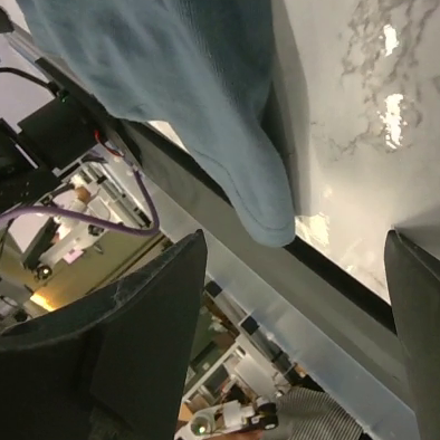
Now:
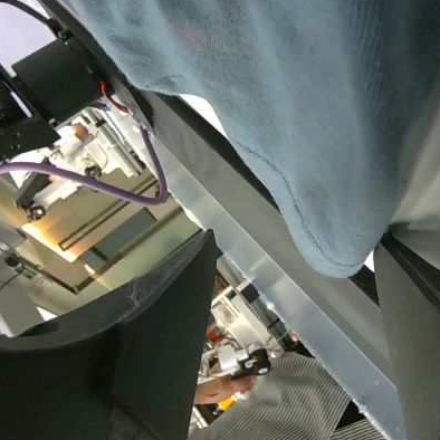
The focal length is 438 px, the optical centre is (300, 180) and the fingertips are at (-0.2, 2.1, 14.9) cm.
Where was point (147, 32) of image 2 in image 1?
[115, 71]
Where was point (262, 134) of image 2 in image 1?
[205, 137]
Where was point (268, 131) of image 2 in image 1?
[207, 133]
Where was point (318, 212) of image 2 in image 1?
[248, 189]
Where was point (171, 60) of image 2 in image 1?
[135, 91]
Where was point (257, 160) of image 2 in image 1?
[208, 161]
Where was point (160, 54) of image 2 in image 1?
[127, 87]
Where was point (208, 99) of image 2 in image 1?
[168, 120]
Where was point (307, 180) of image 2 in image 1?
[237, 165]
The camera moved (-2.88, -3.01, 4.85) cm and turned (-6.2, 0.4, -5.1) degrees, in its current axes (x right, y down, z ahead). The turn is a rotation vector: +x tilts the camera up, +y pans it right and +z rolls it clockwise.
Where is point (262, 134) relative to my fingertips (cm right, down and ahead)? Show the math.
Match in image 1: (205, 137)
Lens distortion: small
With the camera's turn undone = (205, 137) rotated by (6.2, -0.4, 5.1) degrees = (206, 80)
Disparity in x = 206 - 262 = -56 px
Pixels from centre = 206 - 300 = -94 px
Depth = (focal length * move right - pixels from centre * move ahead) / disparity = (438 * (-2.88) - (-94) * 4.85) / (-56) = (-1261.44 - (-455.9)) / (-56) = -805.54 / (-56) = 14.4 cm
Right of the camera = (x - centre x) * depth / focal length = (262 - 300) * 14.4 / 438 = -1.2 cm
Down from the camera = (y - centre y) * depth / focal length = (134 - 180) * 14.4 / 438 = -1.5 cm
From the fingertips = (right, down, depth) - fingertips = (-1.2, -1.5, 14.4) - (-0.2, 2.1, 14.9) = (-1.0, -3.6, -0.5) cm
Between the fingers? no
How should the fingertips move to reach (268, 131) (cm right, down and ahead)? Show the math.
Match in image 1: (207, 133)
Lens distortion: small
With the camera's turn undone = (207, 133) rotated by (6.2, -0.4, 5.1) degrees = (209, 76)
Disparity in x = 209 - 268 = -59 px
Pixels from centre = 209 - 300 = -91 px
Depth = (focal length * move right - pixels from centre * move ahead) / disparity = (438 * (-2.88) - (-91) * 4.85) / (-59) = (-1261.44 - (-441.35)) / (-59) = -820.09 / (-59) = 13.9 cm
Right of the camera = (x - centre x) * depth / focal length = (268 - 300) * 13.9 / 438 = -1.0 cm
Down from the camera = (y - centre y) * depth / focal length = (131 - 180) * 13.9 / 438 = -1.6 cm
From the fingertips = (right, down, depth) - fingertips = (-1.0, -1.6, 13.9) - (-0.2, 2.1, 14.9) = (-0.8, -3.7, -1.0) cm
Between the fingers? no
